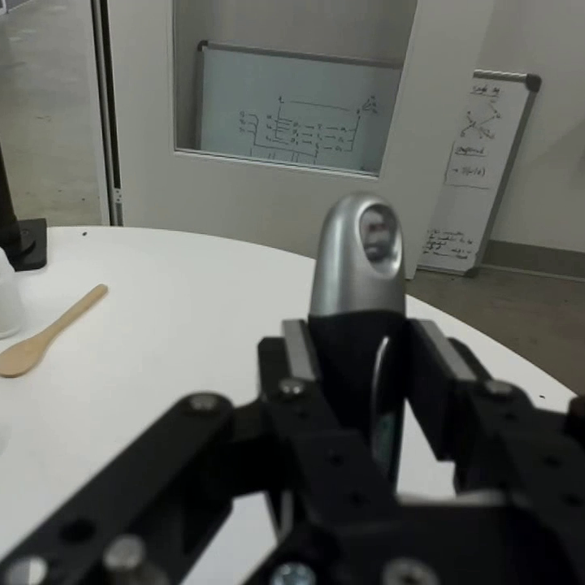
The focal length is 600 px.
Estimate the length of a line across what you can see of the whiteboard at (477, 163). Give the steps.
Real size ~ 65.6 cm
Edges: (442, 271), (508, 73)
Size in the image = sqrt((508 - 442)**2 + (271 - 73)**2) = 209 px
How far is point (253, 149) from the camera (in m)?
1.836
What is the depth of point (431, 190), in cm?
173.3
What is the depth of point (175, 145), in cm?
175.8
